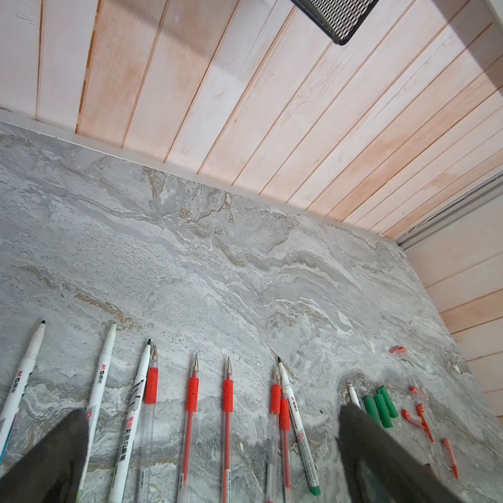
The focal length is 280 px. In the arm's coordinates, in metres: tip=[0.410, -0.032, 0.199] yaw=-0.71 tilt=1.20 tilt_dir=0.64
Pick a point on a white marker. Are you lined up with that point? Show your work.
White marker: at (7, 416)
Going straight down, the gripper lands at: (100, 463)
Offset right in the image ~ -0.073 m
Offset up in the image ~ 0.023 m
Image right, in the arm's axes = (cos(yaw), sin(yaw)) = (cos(-0.71), sin(-0.71)) = (0.758, -0.652)
Image up, in the arm's axes = (-sin(yaw), cos(yaw)) = (0.652, 0.758)
Move = offset right * image right + offset up * image up = -0.073 * (0.758, -0.652) + 0.023 * (0.652, 0.758) = (-0.040, 0.065) m
Target = tip + move = (0.410, -0.032) + (-0.040, 0.065) = (0.370, 0.033) m
Distance to move = sqrt((-0.040)**2 + 0.065**2) = 0.076 m
Lined up (within 0.02 m)? 0.076 >= 0.02, so no
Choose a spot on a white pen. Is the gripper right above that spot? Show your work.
White pen: at (105, 357)
Going straight down, the gripper lands at: (100, 463)
Offset right in the image ~ -0.016 m
Offset up in the image ~ 0.072 m
Image right, in the arm's axes = (cos(yaw), sin(yaw)) = (cos(-0.71), sin(-0.71)) = (0.758, -0.652)
Image up, in the arm's axes = (-sin(yaw), cos(yaw)) = (0.652, 0.758)
Move = offset right * image right + offset up * image up = -0.016 * (0.758, -0.652) + 0.072 * (0.652, 0.758) = (0.035, 0.065) m
Target = tip + move = (0.410, -0.032) + (0.035, 0.065) = (0.445, 0.033) m
Distance to move = sqrt(0.035**2 + 0.065**2) = 0.074 m
Lined up (within 0.02 m)? 0.074 >= 0.02, so no
